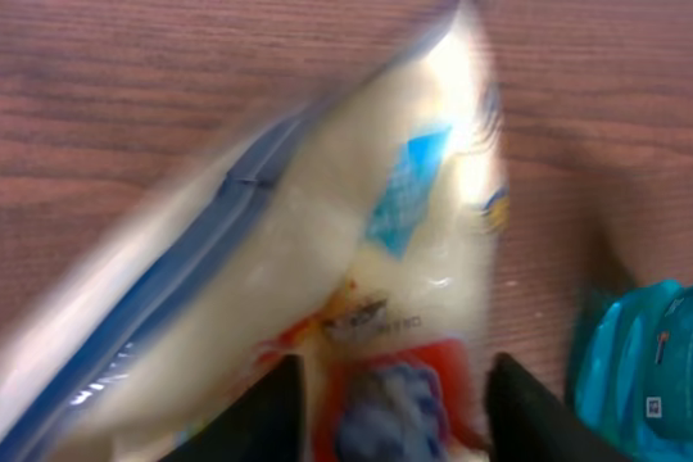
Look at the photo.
Input: Distance and direction, both horizontal and vertical, from the gripper's aim to the bottle at [687, 383]? Answer in a sentence.
Output: You'd go 0.092 meters to the right and 0.025 meters down.
Input: gripper pushed 0.01 meters where it points... still short of the bottle at [687, 383]? Write 1 for yes and 0 for no.
Output: 1
